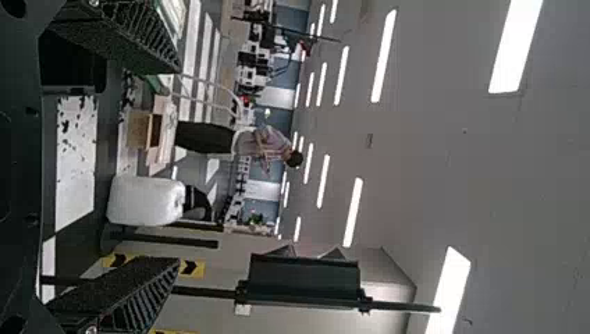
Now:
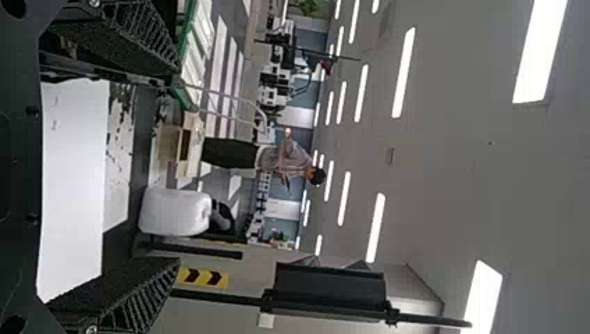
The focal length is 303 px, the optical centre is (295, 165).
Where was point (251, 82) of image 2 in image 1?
[228, 62]
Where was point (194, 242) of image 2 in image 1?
[167, 231]
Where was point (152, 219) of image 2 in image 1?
[122, 209]
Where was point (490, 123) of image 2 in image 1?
[466, 112]
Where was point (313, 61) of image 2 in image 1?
[293, 41]
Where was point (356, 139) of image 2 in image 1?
[336, 122]
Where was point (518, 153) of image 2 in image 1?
[491, 144]
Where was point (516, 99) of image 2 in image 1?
[493, 89]
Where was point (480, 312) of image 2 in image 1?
[449, 296]
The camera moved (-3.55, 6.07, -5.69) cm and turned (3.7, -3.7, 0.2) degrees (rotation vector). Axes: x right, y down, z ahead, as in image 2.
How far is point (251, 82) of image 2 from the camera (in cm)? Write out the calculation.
Match in image 1: (228, 62)
Lens distortion: small
Without the rotation = (228, 62) rotated by (-3.7, 3.7, -0.2) degrees = (249, 85)
Disparity in y = 85 - 82 = 3 px, too small to triangulate
Depth by eye: about 702.5 cm
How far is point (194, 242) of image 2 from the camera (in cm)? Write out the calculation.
Match in image 1: (167, 231)
Lens distortion: small
Without the rotation = (167, 231) rotated by (-3.7, 3.7, -0.2) degrees = (188, 250)
Disparity in y = 250 - 242 = 8 px, too small to triangulate
Depth by eye: about 292.7 cm
